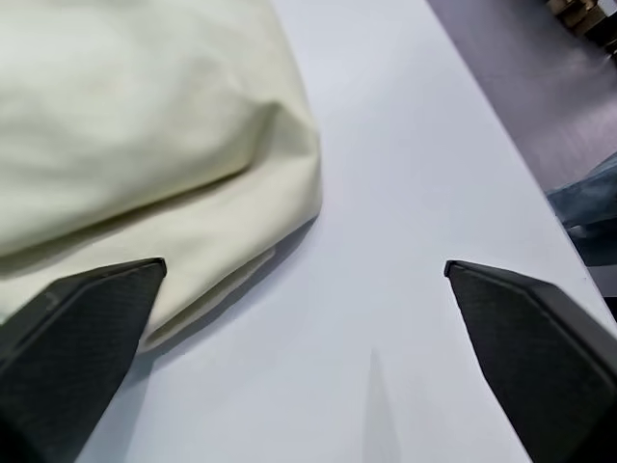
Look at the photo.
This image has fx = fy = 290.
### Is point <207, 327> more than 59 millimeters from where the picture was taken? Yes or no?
Yes.

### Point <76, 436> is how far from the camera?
Around 62 millimeters.

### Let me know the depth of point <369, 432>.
Around 126 millimeters.

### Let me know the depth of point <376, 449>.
Around 125 millimeters.

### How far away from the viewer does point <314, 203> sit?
Around 140 millimeters.

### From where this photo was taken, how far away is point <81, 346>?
Around 64 millimeters.

